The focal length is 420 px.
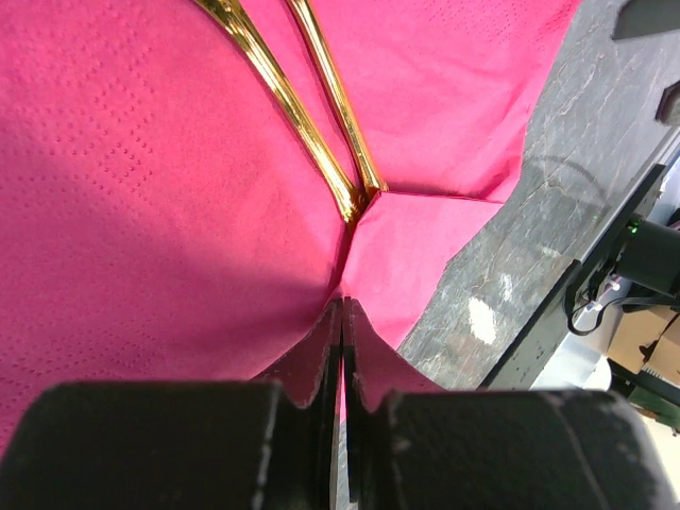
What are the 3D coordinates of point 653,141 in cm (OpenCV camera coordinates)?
(30.2, -11.3, 40.3)

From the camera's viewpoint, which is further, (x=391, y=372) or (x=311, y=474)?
(x=391, y=372)

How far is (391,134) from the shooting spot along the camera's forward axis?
0.430ft

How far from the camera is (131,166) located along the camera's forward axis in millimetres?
86

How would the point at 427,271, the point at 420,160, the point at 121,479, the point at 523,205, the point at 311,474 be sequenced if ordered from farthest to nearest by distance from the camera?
the point at 523,205, the point at 427,271, the point at 420,160, the point at 311,474, the point at 121,479

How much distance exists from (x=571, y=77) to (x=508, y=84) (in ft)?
0.28

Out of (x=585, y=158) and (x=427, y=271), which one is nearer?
(x=427, y=271)

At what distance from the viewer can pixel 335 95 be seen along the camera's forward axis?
0.11m

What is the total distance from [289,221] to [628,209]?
430mm

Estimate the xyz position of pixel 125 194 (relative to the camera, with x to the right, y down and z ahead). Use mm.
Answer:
(-47, -13, 88)

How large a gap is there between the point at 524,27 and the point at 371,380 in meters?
0.14

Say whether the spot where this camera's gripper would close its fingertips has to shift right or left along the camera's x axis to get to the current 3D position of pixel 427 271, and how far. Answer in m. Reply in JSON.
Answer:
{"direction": "right", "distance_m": 0.036}

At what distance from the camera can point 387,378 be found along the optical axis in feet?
0.27

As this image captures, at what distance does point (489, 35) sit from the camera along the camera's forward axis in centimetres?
13.8

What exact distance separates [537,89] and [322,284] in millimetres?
121

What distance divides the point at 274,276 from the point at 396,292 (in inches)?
2.24

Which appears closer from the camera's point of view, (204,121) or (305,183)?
(204,121)

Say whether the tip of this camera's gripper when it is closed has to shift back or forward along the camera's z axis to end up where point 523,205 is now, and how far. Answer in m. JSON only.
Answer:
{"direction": "forward", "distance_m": 0.089}

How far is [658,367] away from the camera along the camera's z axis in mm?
748

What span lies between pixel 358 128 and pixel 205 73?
0.149ft

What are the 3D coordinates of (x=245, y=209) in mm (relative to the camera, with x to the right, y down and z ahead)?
(-26, -12, 109)

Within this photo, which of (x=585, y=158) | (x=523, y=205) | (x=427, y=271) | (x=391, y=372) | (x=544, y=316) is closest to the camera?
(x=391, y=372)

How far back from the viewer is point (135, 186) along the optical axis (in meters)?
0.09

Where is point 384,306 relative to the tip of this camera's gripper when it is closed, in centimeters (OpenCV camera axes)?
(1.7, 0.1, 1.5)

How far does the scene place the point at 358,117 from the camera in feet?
0.39

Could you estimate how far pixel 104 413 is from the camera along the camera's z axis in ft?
0.11

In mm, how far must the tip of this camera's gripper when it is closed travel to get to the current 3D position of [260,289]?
36
